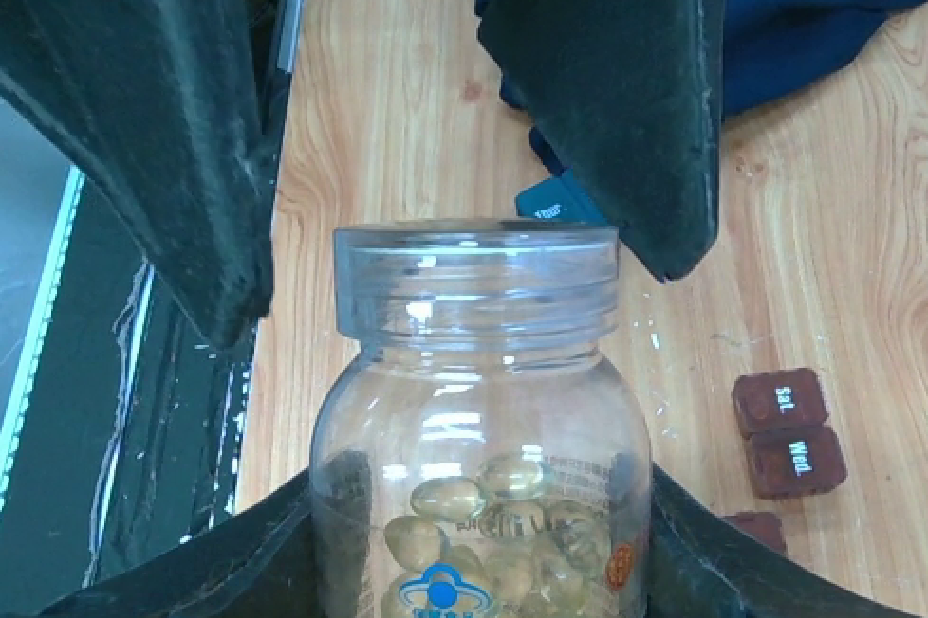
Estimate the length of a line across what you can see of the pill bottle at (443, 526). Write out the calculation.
Actual size ≈ 4.7 cm
Endpoints: (314, 526), (649, 526)
Apparent size = 649 − 314 = 335 px
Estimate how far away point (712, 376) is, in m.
0.37
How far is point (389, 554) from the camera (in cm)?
9.0
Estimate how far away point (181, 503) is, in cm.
36.1
